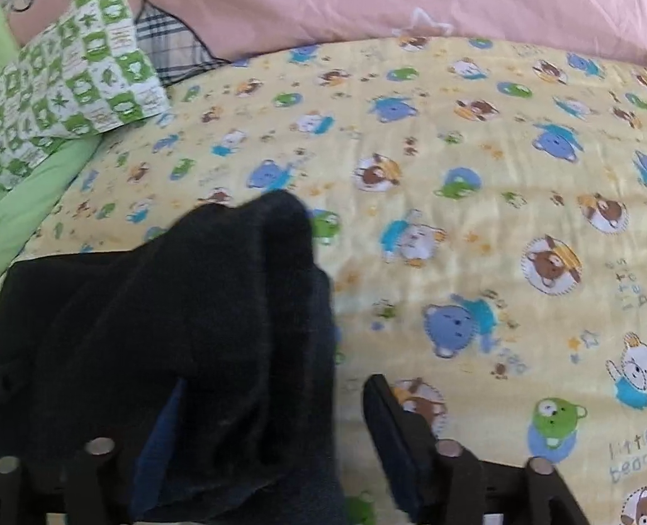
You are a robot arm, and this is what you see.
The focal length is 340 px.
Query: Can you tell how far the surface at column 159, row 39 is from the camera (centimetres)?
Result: 31.9 centimetres
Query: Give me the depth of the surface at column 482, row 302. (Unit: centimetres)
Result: 14.0 centimetres
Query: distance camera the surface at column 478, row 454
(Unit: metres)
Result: 0.103 metres
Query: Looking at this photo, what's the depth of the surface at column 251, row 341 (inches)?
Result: 3.8 inches
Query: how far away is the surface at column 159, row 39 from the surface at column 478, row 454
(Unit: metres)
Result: 0.479 metres
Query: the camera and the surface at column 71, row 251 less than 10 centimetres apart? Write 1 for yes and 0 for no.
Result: 0
